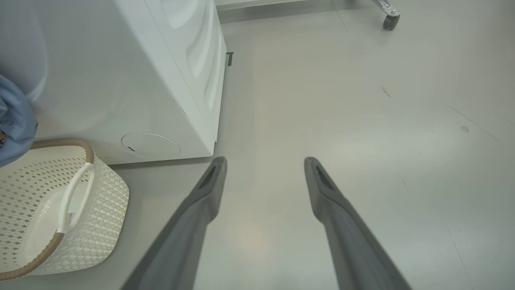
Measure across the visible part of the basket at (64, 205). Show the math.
True span ≈ 23.5 cm
Opposite edges: (64, 139), (64, 272)
Span in pixels = 272 − 139 = 133 px
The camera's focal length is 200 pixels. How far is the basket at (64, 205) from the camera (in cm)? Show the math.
Depth = focal length × true span / span in pixels = 200 × 23.5 / 133 = 35.3 cm
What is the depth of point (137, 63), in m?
0.246
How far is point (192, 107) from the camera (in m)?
0.359
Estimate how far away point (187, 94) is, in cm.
34.1
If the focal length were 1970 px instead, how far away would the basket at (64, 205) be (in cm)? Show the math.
Depth = focal length × true span / span in pixels = 1970 × 23.5 / 133 = 348.1 cm
